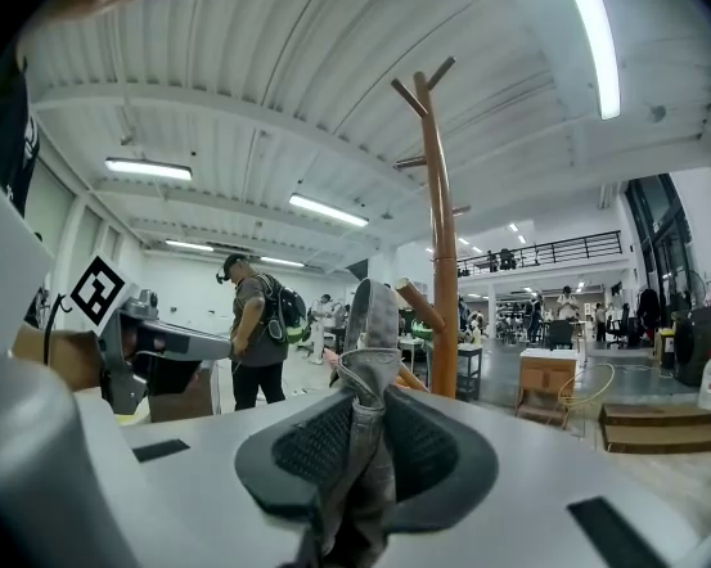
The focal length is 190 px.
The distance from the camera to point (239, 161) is seven feet.
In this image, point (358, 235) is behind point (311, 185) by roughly five feet.
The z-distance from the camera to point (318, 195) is ten feet.
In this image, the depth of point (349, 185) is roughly nine feet.
